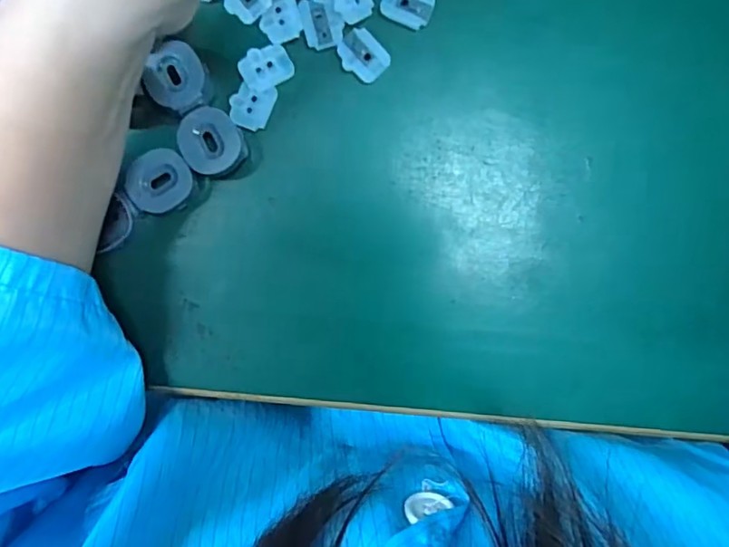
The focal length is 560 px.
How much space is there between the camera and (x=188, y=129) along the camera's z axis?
235 millimetres

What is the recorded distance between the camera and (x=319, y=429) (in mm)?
286

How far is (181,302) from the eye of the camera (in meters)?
0.25

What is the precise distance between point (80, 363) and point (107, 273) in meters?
0.05

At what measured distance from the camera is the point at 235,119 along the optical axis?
244 mm

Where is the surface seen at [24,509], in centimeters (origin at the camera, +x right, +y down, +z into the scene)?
(-13.4, 9.3, 22.1)

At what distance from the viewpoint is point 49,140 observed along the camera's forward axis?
0.562 ft

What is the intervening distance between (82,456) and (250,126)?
0.15 metres

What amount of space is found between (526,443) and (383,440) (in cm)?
6.7

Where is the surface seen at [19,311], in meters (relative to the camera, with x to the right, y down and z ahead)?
(-0.115, 0.013, 0.188)

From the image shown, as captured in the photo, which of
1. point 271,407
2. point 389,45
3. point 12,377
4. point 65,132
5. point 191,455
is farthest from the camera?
point 389,45

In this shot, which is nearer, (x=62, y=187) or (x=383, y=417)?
(x=62, y=187)

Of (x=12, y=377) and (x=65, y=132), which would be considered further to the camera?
(x=12, y=377)

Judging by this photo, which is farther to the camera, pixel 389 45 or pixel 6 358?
pixel 389 45

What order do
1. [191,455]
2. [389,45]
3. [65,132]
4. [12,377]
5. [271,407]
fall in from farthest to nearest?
[389,45] > [271,407] > [191,455] > [12,377] > [65,132]

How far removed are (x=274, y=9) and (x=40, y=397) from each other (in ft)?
0.60

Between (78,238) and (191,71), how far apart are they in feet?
0.27

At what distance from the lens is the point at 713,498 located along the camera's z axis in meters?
0.20

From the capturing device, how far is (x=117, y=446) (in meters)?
0.23

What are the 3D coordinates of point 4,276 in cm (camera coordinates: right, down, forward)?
(-11.7, 0.1, 18.2)

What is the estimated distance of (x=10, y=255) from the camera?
0.18 metres

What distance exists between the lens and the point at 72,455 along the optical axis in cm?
21.0

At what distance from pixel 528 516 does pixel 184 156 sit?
0.20 meters
